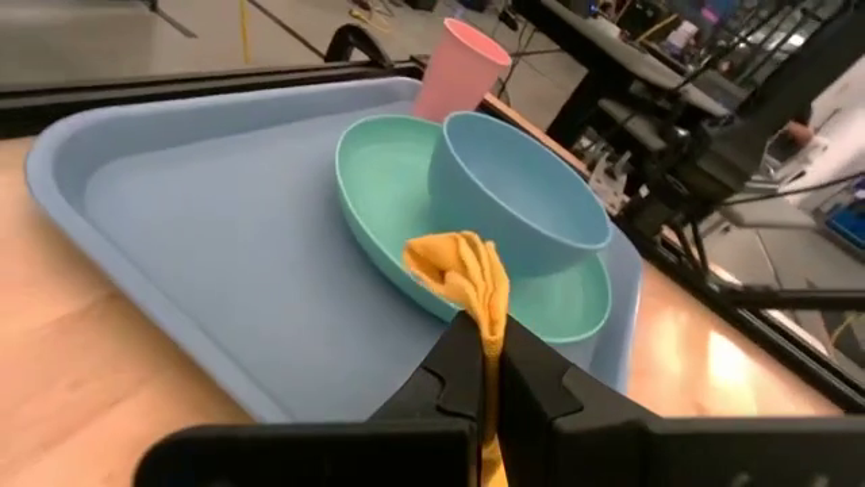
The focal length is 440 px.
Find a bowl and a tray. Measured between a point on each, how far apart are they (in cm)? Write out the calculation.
Bowl: at (554, 217), depth ≈ 41.0 cm
Tray: at (184, 184), depth ≈ 28.3 cm
Difference across the image ≈ 27.5 cm
Depth difference = 41.0 - 28.3 = 12.7 cm
Straight-line distance = √(difference across the image² + depth difference²) = √(27.5² + 12.7²) = 30.3 cm
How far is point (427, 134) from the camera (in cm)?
45.1
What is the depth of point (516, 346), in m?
0.083
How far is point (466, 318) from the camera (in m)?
0.100
